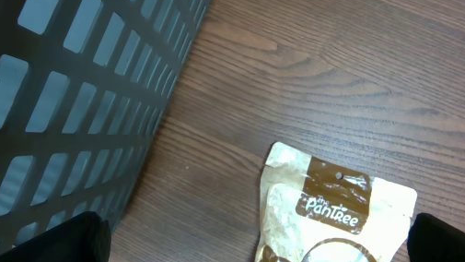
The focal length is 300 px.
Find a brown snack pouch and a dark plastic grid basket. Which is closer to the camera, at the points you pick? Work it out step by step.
Brown snack pouch: at (336, 212), depth: about 29.9 cm
Dark plastic grid basket: at (75, 35), depth: about 13.1 cm
Compare the depths: 13.1 < 29.9
Closer: dark plastic grid basket
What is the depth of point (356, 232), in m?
0.300
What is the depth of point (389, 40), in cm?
32.6
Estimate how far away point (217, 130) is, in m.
0.329
